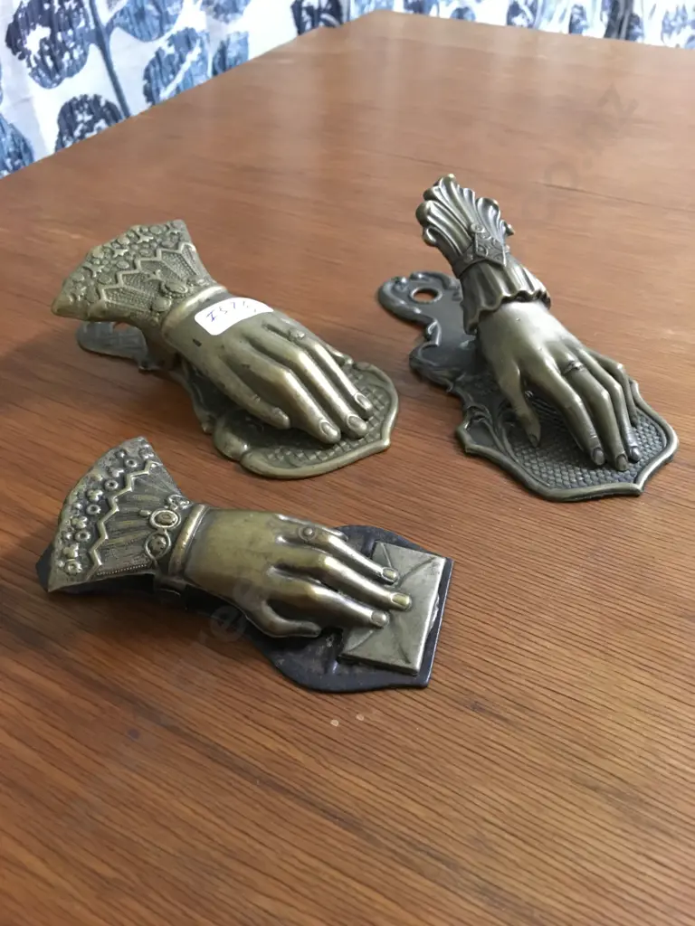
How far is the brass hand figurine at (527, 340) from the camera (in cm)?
25.6
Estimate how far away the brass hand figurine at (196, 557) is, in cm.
19.6
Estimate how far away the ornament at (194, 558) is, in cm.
19.6
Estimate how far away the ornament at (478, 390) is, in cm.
26.2
